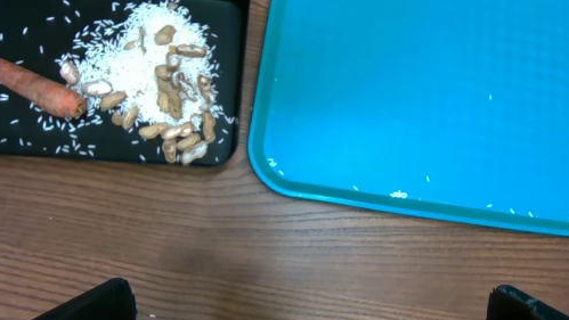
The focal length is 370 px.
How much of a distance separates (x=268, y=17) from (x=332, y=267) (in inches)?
9.64

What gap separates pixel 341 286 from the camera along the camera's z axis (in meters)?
0.34

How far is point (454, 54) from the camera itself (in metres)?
0.38

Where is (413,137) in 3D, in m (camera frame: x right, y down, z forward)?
(0.129, -0.023, 0.363)

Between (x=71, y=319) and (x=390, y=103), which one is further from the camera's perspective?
(x=390, y=103)

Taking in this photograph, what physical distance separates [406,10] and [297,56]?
130 millimetres

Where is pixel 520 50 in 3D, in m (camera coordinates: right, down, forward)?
(0.258, -0.120, 0.386)

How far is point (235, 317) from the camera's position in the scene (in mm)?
330

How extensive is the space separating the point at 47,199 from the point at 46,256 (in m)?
0.05

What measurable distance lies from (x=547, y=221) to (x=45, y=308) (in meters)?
0.48

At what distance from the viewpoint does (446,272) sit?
13.59 inches

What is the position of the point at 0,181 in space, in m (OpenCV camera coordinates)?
(-0.247, 0.019, 0.339)

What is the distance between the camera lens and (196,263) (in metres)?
0.34

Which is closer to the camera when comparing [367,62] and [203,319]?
[203,319]

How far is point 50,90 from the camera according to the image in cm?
32.4

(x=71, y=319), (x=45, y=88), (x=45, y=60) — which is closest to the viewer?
(x=71, y=319)

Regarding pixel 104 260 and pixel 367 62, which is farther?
pixel 367 62

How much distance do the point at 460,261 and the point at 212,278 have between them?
0.775 ft

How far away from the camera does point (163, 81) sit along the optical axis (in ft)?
1.15

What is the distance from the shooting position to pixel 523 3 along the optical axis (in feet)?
1.30

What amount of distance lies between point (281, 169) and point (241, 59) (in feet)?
0.37

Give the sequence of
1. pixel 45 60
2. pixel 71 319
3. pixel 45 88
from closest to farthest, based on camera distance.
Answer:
1. pixel 71 319
2. pixel 45 88
3. pixel 45 60

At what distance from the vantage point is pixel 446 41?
382mm
